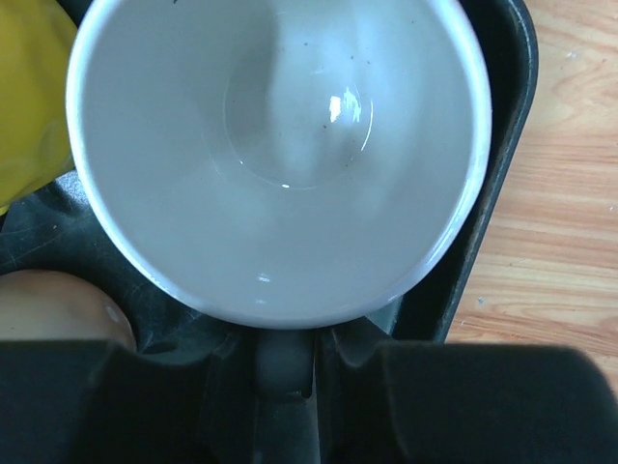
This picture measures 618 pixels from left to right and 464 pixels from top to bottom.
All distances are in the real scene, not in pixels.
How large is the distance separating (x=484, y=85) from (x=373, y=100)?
0.055 metres

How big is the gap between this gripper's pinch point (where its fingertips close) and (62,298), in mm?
102

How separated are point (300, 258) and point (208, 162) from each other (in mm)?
47

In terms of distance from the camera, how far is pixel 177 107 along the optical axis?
0.109m

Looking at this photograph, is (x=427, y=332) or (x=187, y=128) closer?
(x=187, y=128)

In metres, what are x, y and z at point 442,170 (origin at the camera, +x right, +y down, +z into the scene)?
(0.032, -0.014, 0.088)

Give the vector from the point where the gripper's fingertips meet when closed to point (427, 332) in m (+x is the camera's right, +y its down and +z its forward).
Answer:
(0.059, 0.025, 0.015)

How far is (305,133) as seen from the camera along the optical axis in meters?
0.141

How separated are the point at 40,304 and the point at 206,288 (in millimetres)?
110

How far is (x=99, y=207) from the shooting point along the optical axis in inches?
3.31

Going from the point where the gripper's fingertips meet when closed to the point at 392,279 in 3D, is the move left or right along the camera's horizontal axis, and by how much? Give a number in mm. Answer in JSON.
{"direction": "right", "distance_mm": 26}

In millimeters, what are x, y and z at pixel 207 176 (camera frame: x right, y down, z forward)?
(-32, -17, 122)

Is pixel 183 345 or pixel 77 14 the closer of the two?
pixel 183 345

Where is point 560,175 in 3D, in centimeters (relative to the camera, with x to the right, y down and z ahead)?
(10.6, -2.2, 15.5)

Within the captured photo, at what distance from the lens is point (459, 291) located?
15.0 cm

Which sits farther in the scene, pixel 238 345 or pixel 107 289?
pixel 107 289

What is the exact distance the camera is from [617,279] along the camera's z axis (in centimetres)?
17.3

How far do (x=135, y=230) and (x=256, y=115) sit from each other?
0.068m

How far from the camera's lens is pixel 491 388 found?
31 millimetres

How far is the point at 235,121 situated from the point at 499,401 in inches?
4.98

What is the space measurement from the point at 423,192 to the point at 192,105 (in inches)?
2.92

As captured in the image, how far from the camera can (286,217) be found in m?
0.128

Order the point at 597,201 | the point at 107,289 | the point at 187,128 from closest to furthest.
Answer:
the point at 187,128
the point at 597,201
the point at 107,289

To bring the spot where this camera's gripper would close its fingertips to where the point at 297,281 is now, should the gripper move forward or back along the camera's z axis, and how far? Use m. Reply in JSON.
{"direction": "back", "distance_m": 0.052}

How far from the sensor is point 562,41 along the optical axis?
136mm

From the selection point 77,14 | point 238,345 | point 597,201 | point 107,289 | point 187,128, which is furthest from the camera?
point 107,289

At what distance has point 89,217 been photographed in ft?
0.561
